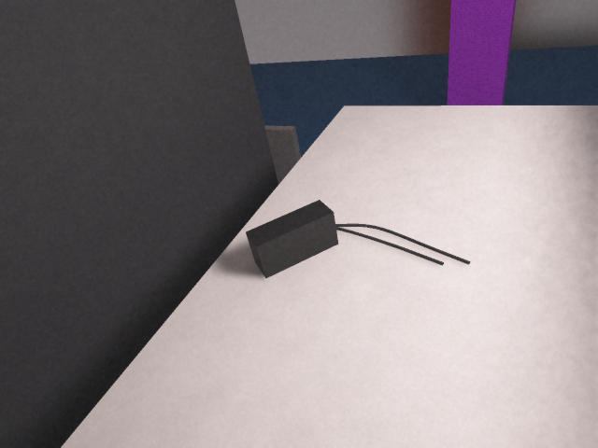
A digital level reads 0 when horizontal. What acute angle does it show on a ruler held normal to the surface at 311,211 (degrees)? 90 deg
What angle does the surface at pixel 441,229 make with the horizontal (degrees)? 0 deg
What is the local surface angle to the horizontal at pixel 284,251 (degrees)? 90 deg
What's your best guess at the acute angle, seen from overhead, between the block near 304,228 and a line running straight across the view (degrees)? 27 deg
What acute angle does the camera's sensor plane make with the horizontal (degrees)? 54 deg
